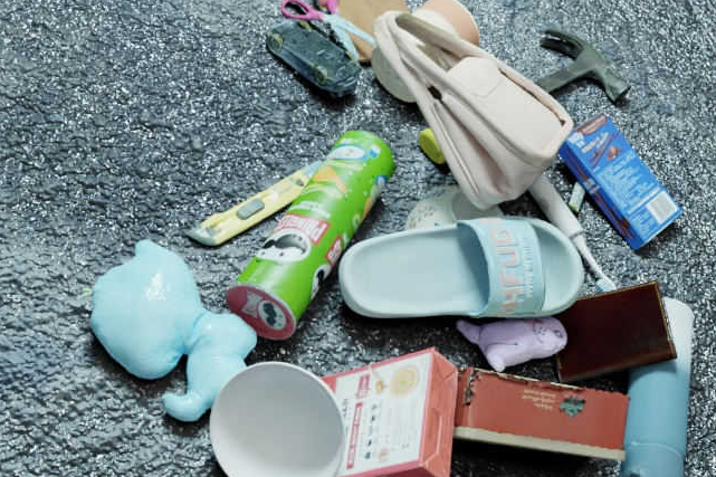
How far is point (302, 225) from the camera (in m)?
0.964
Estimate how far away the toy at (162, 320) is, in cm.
89.4
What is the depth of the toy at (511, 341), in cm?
103.5
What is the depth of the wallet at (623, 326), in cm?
105.7
